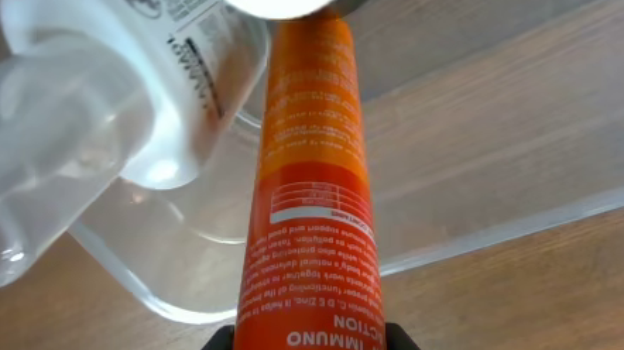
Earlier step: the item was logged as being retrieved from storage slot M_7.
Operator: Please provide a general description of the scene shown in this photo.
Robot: A red-and-orange tube covered in printed text is seen close up, with its lettering upside down. Beside it are a white container with a printed label and a translucent cylindrical item, with a clear plastic bin behind them. A brown surface is visible beneath the bin.
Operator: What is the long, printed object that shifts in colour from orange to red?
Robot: It is a cylindrical tube whose printed text includes the word "IMMUNO".
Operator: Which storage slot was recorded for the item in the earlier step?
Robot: Storage slot M_7.
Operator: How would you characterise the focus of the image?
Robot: Somewhat soft and blurry overall.
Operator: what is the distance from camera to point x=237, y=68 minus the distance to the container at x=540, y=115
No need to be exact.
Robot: -55 mm, approximately.
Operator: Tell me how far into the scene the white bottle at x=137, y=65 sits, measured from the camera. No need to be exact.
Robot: 102 mm.
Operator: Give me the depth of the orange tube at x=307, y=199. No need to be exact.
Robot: Roughly 92 mm from the viewpoint.
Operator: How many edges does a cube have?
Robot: A cube has twelve edges.
